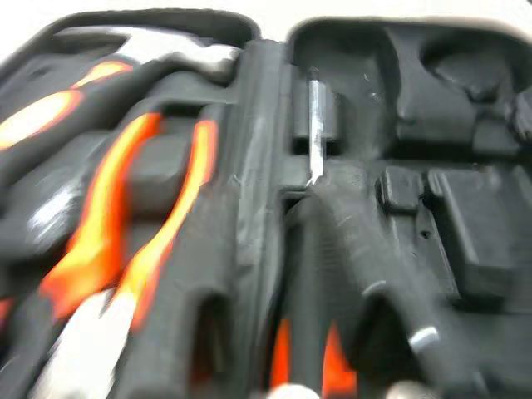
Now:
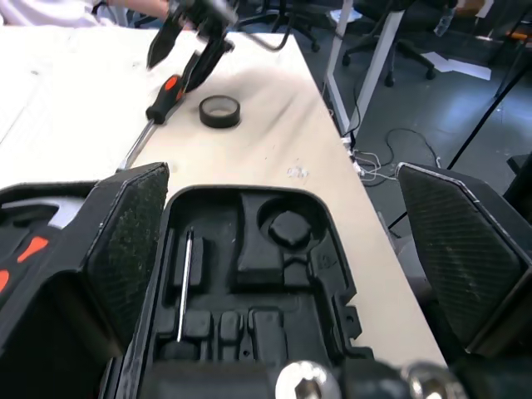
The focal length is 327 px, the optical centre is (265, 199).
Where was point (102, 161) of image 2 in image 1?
hidden
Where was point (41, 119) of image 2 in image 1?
out of view
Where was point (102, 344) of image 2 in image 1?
on the gripper
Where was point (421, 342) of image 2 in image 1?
out of view
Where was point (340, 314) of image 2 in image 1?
out of view
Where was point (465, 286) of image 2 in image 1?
on the gripper
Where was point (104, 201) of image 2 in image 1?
on the gripper
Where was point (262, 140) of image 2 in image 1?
out of view
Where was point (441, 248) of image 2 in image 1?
on the gripper
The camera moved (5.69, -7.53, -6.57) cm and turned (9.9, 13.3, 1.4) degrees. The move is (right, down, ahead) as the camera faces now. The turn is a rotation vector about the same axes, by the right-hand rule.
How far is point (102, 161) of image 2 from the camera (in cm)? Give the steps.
Match in image 1: hidden, so can't triangulate
Depth ≈ 37.3 cm
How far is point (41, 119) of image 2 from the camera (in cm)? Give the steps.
Match in image 1: out of view, so can't triangulate
Depth ≈ 42.7 cm
